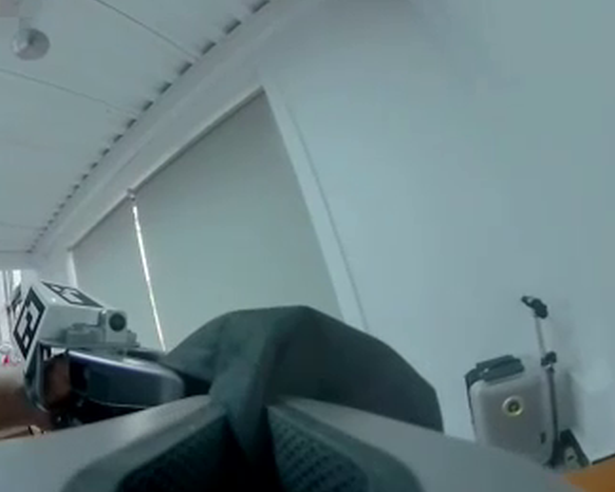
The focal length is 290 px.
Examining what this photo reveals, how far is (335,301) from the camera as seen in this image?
164.9 cm

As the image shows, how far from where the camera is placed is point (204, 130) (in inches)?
81.85

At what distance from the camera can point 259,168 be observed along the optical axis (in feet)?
6.175

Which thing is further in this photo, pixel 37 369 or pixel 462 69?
pixel 462 69

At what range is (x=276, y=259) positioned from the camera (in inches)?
71.30

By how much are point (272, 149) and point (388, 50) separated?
2.992ft

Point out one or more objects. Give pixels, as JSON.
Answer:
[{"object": "fabric", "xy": [266, 399]}]

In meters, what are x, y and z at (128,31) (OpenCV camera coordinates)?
(-1.049, -1.374, 1.315)

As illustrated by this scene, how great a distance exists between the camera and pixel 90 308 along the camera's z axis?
206mm

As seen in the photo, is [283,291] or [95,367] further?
[283,291]

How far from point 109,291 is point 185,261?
1.312m

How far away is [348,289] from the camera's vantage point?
1.449 metres

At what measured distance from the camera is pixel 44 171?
2025mm

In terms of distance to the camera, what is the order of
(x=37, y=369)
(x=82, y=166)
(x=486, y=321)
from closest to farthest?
1. (x=37, y=369)
2. (x=486, y=321)
3. (x=82, y=166)

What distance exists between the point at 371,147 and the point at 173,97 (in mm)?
1536

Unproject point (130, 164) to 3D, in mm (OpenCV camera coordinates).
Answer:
(-1597, -772, 2243)

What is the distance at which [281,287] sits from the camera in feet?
5.872

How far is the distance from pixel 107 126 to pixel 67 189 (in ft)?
3.713
